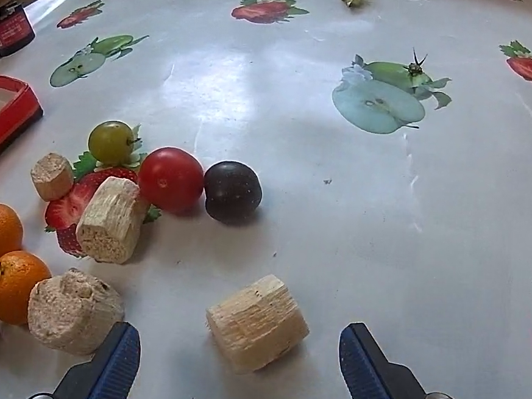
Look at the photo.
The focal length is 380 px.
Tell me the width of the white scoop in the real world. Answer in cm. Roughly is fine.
I don't see the white scoop anywhere in the frame.
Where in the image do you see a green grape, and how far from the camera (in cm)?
(110, 140), 20 centimetres
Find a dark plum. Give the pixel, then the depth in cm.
(232, 191), 16 centimetres
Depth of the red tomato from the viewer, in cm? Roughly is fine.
17 centimetres
